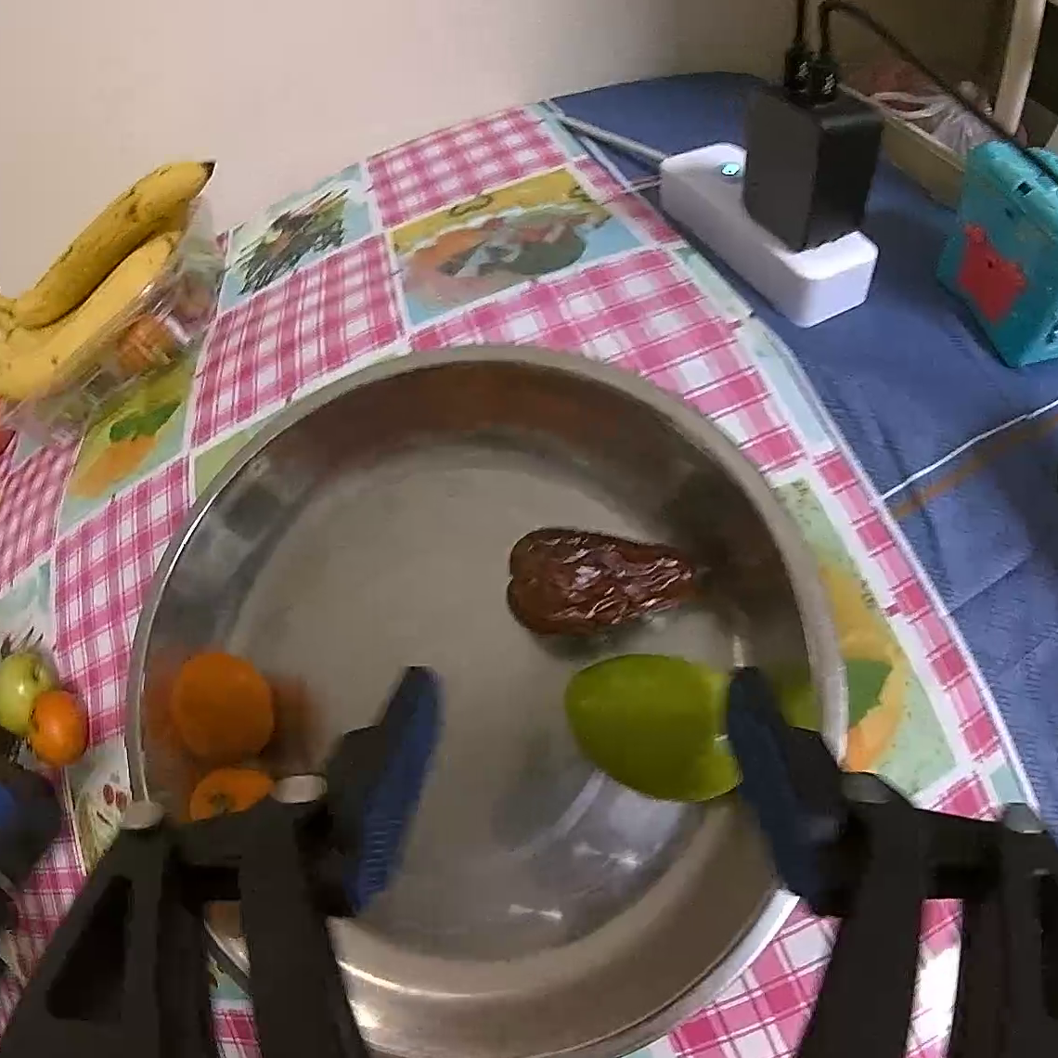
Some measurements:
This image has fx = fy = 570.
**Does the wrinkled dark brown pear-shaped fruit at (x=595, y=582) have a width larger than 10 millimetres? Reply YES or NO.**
YES

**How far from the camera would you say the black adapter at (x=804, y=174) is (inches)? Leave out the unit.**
6.7

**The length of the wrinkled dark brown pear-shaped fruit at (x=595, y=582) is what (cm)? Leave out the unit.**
5.5

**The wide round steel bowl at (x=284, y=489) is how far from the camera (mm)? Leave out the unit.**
199

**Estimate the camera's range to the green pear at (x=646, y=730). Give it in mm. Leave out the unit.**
135

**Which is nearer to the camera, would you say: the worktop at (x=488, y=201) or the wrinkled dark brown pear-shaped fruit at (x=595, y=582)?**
wrinkled dark brown pear-shaped fruit

